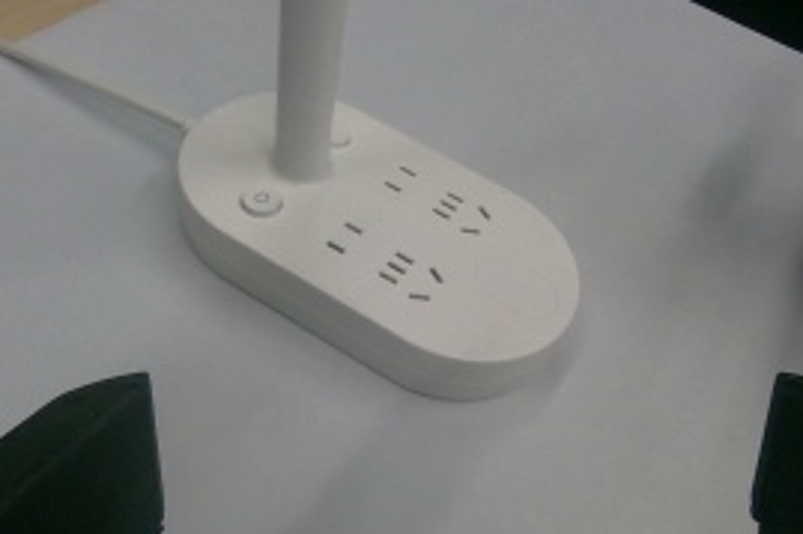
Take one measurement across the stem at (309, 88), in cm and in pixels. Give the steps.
Physical span ≈ 2.1 cm
Endpoints: (278, 86), (334, 90)
Span in pixels = √((334 - 278)² + (90 - 86)²) = 56 px
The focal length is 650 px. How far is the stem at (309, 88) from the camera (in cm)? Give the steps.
Distance from the camera = focal length · physical span / span in pixels = 650 · 2.1 / 56 = 24.4 cm
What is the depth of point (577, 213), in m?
0.334
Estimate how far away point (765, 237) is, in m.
0.350
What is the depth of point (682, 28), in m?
0.459
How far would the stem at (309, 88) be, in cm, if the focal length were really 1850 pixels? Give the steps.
Distance from the camera = focal length · physical span / span in pixels = 1850 · 2.1 / 56 = 69.4 cm
